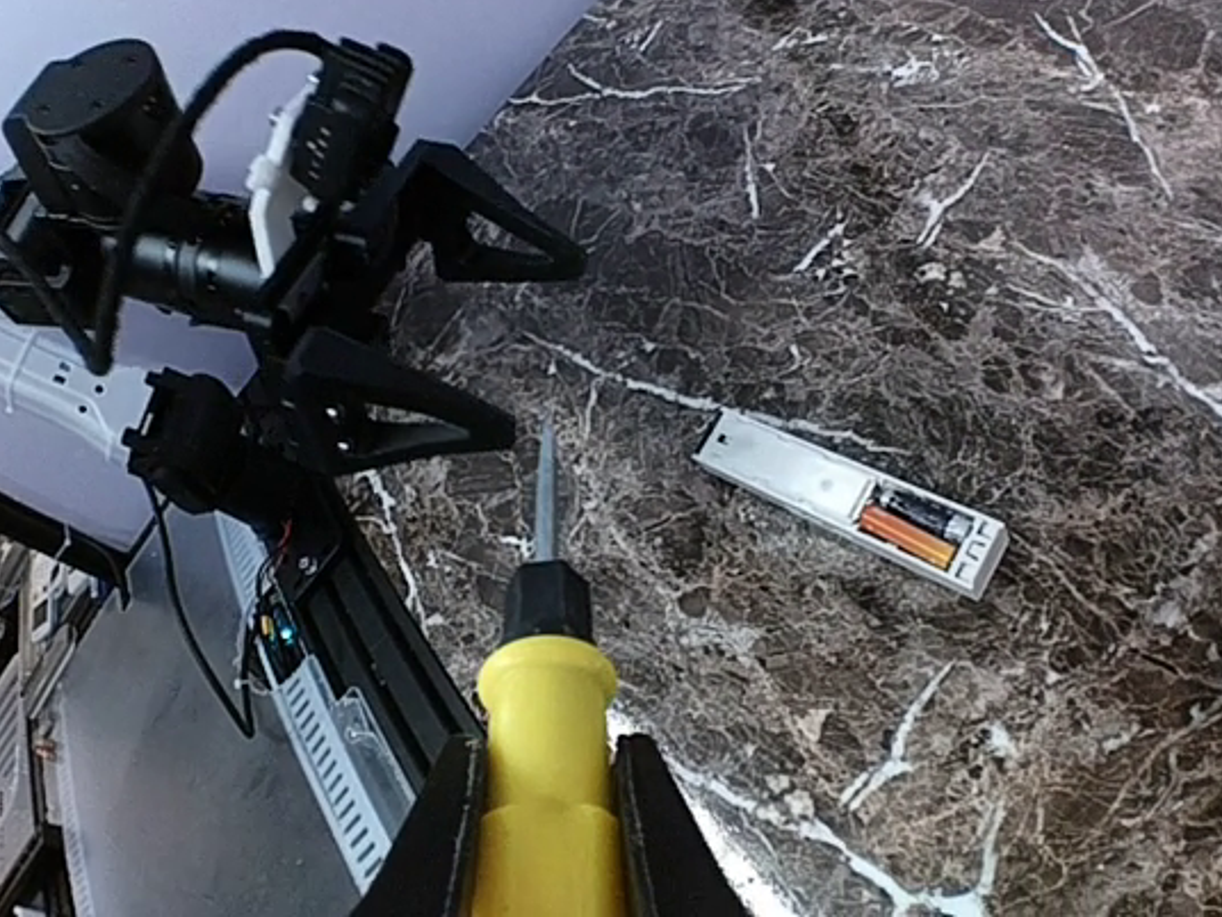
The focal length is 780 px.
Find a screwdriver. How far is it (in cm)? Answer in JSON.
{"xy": [548, 687], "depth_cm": 9.1}
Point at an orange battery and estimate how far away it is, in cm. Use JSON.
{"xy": [876, 518], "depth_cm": 29.5}
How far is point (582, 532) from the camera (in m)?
0.415
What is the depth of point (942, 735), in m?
0.253
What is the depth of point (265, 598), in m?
0.559
